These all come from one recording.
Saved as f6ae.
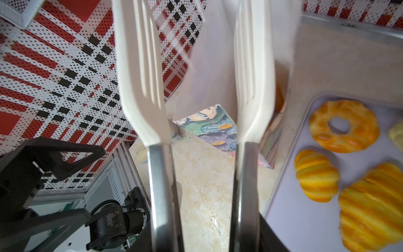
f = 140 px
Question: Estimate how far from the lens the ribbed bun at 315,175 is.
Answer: 25.8 cm

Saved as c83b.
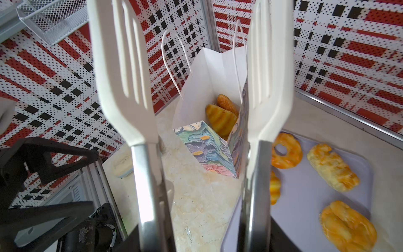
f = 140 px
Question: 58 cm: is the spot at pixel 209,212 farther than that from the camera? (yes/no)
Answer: No

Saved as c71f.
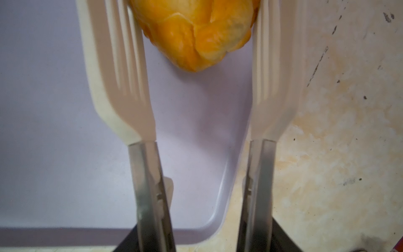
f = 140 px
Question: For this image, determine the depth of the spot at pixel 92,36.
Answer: 5.2 cm

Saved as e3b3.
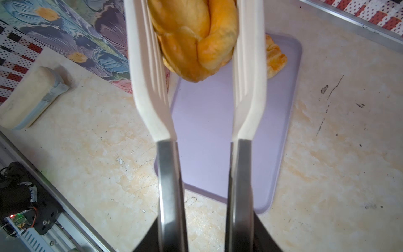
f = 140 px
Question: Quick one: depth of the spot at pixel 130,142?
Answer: 35.7 cm

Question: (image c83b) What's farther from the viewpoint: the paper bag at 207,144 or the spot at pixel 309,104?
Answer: The spot at pixel 309,104

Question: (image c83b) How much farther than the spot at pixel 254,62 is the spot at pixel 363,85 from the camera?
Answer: 32.9 cm

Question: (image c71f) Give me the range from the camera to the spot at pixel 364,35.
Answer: 15.3 cm

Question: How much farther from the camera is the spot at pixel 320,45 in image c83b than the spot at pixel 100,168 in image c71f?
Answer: 27.6 cm

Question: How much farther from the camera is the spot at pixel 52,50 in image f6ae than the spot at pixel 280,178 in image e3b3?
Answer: 5.3 cm

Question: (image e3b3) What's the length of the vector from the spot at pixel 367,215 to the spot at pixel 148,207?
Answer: 45.1 cm

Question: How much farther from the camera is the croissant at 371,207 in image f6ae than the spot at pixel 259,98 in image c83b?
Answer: 15.3 cm

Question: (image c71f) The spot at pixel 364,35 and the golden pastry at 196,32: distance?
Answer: 19.9 cm

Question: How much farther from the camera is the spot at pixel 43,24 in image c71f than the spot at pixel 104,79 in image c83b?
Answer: 4.7 cm

